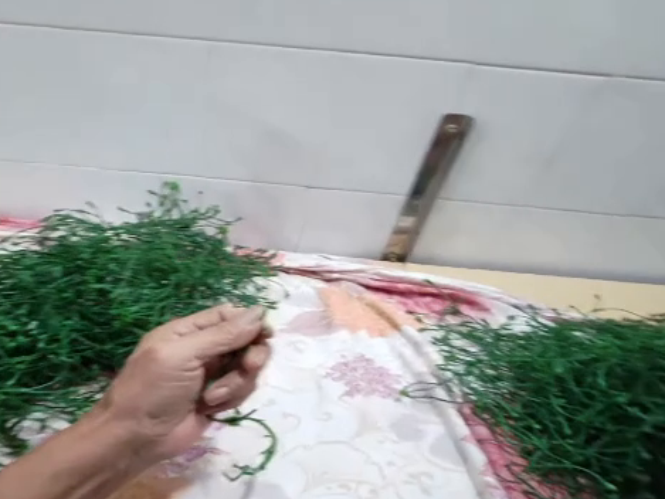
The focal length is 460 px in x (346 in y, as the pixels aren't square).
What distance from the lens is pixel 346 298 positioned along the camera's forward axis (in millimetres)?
585

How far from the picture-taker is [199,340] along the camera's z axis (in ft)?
0.790

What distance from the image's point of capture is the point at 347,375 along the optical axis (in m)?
0.444

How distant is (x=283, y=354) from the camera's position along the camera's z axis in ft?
1.500

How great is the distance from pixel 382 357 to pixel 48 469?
0.351m

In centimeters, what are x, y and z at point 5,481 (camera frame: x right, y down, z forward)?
(-16.6, 15.4, 18.5)

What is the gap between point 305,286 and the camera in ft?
1.965

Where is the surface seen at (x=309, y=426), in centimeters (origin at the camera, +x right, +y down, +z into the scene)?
(-1.8, 20.0, 36.5)

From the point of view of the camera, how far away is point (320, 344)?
18.98 inches

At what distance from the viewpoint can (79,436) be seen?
0.667ft

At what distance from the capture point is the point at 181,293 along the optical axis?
43.1 centimetres

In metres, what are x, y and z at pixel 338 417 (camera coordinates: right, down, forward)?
(0.007, 0.195, 0.382)

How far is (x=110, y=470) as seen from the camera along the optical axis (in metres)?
0.202
